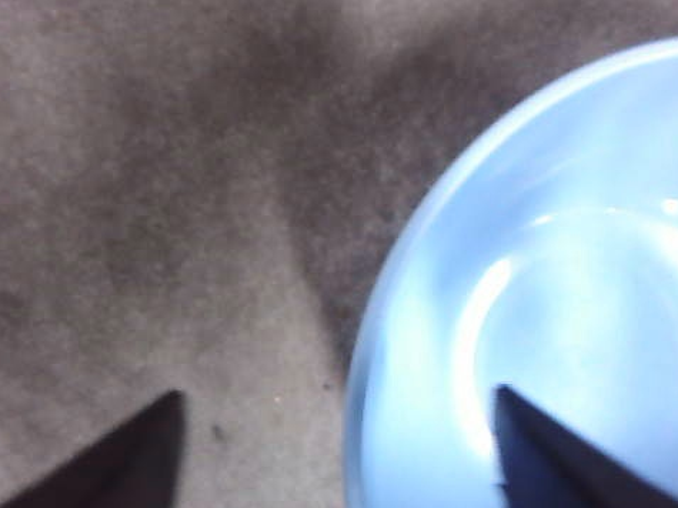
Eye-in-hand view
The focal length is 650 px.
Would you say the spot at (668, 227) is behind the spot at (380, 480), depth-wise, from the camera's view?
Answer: Yes
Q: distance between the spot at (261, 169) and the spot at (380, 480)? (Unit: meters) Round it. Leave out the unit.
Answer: 0.08
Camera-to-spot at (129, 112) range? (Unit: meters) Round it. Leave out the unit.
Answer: 0.15
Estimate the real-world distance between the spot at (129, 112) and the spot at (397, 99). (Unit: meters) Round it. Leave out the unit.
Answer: 0.06
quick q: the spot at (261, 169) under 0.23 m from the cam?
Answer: Yes
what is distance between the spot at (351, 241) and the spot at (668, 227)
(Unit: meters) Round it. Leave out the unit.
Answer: 0.08
